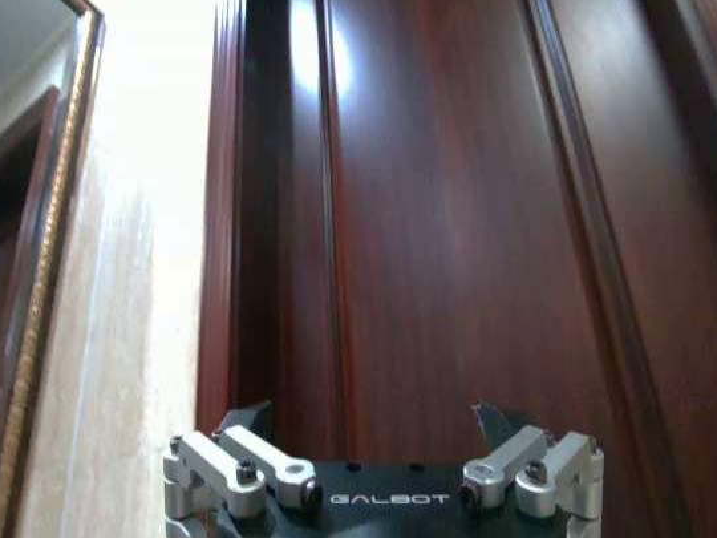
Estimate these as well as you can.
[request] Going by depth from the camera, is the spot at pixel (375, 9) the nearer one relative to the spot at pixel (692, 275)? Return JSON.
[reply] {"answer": false}
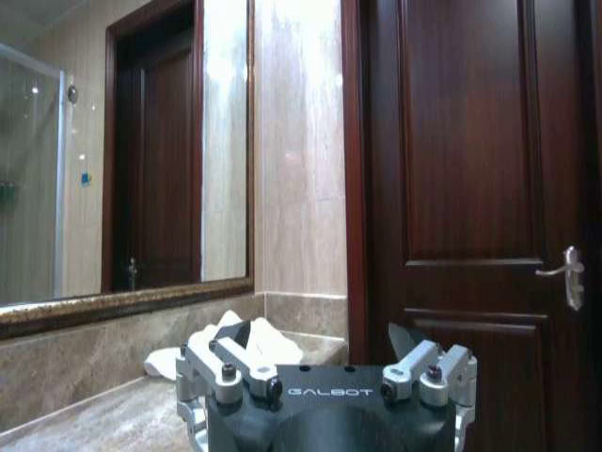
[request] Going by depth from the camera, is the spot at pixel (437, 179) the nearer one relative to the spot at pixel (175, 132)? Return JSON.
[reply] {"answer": true}
